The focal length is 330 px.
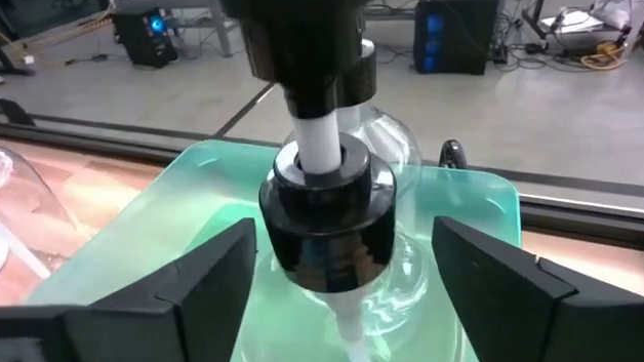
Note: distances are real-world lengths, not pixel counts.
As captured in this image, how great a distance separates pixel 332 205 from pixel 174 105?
2698mm

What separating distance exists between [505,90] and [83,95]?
3.280 metres

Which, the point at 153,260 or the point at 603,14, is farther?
the point at 603,14

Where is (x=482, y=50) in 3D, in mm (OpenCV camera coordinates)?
(1044, -848, 2152)

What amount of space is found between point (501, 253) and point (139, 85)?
3.331 m

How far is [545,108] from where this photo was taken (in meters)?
1.865

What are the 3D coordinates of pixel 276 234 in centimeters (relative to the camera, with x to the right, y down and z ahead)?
(-1.3, 1.5, 9.6)

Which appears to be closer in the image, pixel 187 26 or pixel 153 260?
pixel 153 260

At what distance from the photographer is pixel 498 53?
7.543 feet

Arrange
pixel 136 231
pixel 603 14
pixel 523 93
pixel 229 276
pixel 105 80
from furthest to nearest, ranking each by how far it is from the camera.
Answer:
1. pixel 105 80
2. pixel 603 14
3. pixel 523 93
4. pixel 136 231
5. pixel 229 276

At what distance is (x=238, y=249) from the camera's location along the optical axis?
8.6cm

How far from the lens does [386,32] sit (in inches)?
120.92

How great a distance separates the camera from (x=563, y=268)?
70 mm

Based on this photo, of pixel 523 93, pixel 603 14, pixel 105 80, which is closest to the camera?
pixel 523 93

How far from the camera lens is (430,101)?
2.047 m

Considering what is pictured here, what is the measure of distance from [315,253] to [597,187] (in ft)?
5.654

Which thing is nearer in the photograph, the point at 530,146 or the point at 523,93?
the point at 530,146

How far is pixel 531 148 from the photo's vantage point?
161.5cm

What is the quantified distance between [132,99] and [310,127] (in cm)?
303.5

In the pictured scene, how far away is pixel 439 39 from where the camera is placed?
2171 millimetres

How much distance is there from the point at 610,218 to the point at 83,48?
4.994m

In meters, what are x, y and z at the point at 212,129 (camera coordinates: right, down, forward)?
(-0.704, -0.330, 2.139)

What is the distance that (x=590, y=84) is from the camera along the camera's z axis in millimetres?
2009
